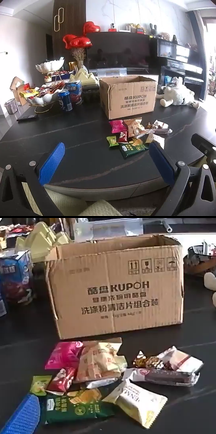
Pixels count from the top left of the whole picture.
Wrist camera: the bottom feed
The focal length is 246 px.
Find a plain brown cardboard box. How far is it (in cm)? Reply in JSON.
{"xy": [119, 289], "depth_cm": 40.9}
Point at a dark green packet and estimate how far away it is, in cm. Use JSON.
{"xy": [77, 411], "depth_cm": 28.5}
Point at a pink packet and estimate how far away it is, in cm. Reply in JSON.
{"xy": [62, 355], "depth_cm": 36.3}
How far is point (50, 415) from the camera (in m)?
0.277
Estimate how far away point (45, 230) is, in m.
0.653
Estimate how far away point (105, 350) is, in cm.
35.6
